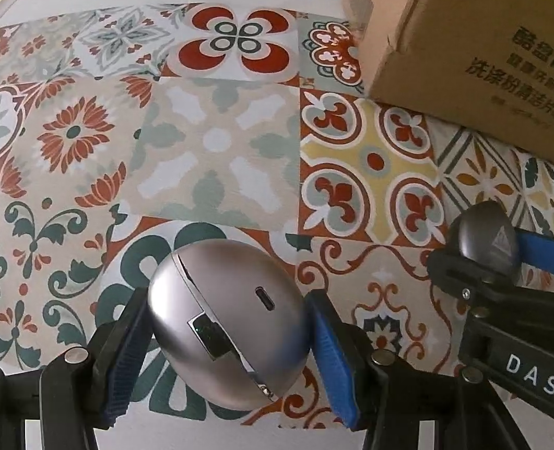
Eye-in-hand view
- Camera distance of the spot at pixel (x=284, y=165)?
[A] 0.298 m
[B] 0.167 m
- B
- What's the distance from my viewpoint to the spot at pixel (x=351, y=439)?
[A] 0.284 m
[B] 0.187 m
[C] 0.432 m
[D] 0.123 m
- D
- What's the camera depth reading for the spot at pixel (x=182, y=219)?
[A] 0.085 m
[B] 0.149 m
- B
- Which is the far one, the spot at pixel (x=391, y=110) or the spot at pixel (x=185, y=217)?
[A] the spot at pixel (x=391, y=110)
[B] the spot at pixel (x=185, y=217)
- A
